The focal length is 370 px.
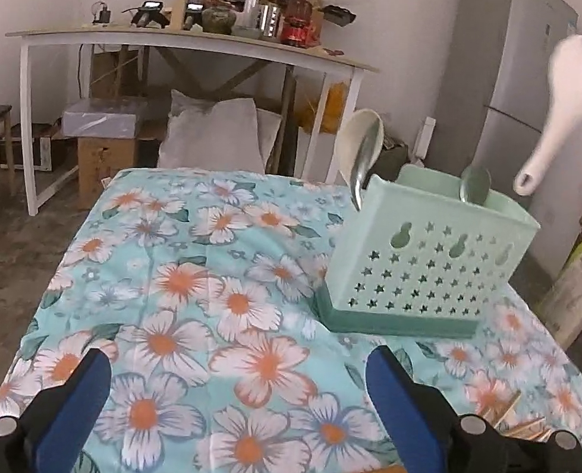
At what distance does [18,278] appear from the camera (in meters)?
0.876

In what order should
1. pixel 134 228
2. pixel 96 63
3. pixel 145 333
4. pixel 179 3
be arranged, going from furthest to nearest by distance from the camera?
pixel 96 63, pixel 179 3, pixel 134 228, pixel 145 333

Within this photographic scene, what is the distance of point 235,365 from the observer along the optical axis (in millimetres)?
237

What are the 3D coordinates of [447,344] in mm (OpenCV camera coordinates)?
(158, 103, 327)

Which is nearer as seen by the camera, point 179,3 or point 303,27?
point 179,3

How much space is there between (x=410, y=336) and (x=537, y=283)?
6.270ft

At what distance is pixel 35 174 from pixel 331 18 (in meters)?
1.852

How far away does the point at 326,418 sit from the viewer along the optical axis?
0.223 meters

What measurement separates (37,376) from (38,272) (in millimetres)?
960

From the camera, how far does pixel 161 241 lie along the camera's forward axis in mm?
346

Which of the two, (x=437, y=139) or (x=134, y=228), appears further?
(x=437, y=139)

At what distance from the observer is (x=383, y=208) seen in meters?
0.258

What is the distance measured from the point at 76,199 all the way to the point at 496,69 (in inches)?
87.65

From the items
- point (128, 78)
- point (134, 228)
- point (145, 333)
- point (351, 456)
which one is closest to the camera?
point (351, 456)

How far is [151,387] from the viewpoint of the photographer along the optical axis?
203 mm

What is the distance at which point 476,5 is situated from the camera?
5.722 feet

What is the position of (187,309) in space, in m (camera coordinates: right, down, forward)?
(-0.077, 0.055, 0.263)

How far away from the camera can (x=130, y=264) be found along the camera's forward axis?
0.311 meters

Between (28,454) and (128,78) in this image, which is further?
(128,78)

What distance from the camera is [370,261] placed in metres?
0.285

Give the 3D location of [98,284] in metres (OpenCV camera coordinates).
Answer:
(-0.166, 0.041, 0.284)

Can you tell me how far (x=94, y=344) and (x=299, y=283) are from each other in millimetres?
195

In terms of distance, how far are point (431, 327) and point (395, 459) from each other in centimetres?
15.6
